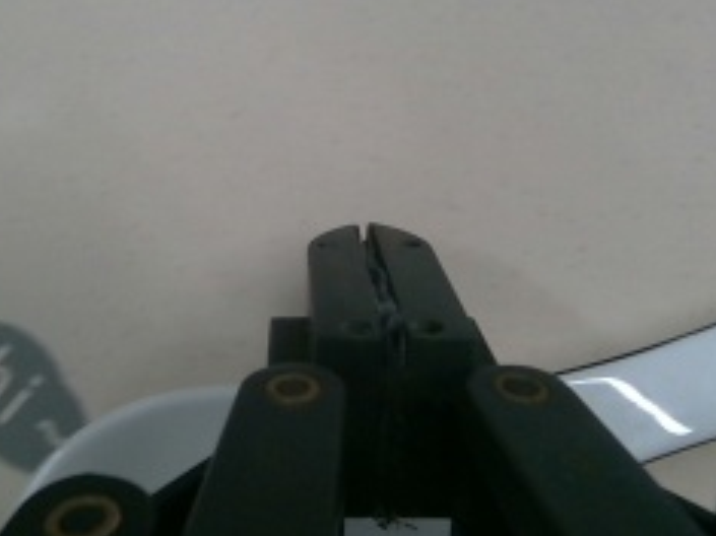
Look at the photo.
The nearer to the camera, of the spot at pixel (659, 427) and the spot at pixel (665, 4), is the spot at pixel (659, 427).
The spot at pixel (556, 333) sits twelve centimetres from the camera.
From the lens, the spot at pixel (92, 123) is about thirteen centimetres away.
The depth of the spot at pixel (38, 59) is thirteen centimetres.
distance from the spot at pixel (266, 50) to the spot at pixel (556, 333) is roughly eight centimetres
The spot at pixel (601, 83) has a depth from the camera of thirteen centimetres.
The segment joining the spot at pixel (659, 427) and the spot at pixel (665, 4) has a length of eight centimetres.
